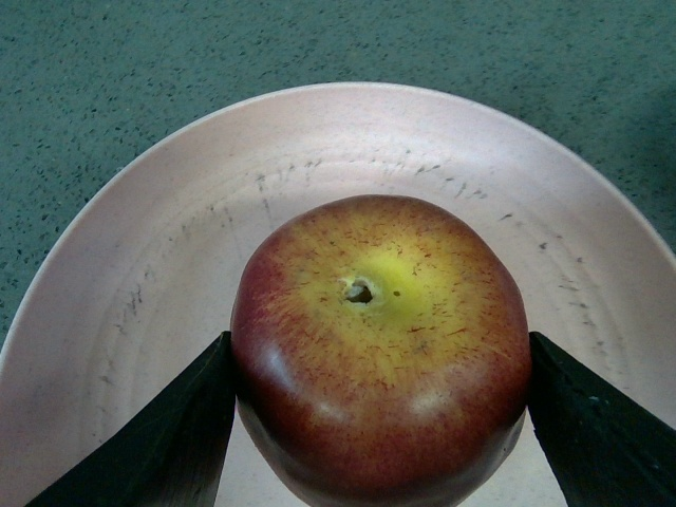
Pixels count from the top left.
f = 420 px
Tell me the depth offset from the spot at 517,339 to the spot at 256,226. Answer in cm.
Answer: About 8.9 cm
Range to the spot at 259,165, in cm?
Answer: About 17.9 cm
I'd like the distance from the camera to the spot at 71,125. Answer in cm.
Answer: About 20.1 cm
how far away is the spot at 137,124 from the camera in this shot
Answer in cm.
Answer: About 20.1 cm
I'd like the distance from the camera to the spot at 664,207. Answer in cm.
Answer: About 18.2 cm
Judge whether the spot at 130,236 lies more than 20 cm away from the camera. Yes or no?
Answer: No
Distance, the spot at 130,236 to the spot at 259,165, in cm?
Answer: About 5.8 cm
Roughly how far is the spot at 71,125 from the spot at 517,339 in the actual scene, in cm?
Answer: About 21.7 cm
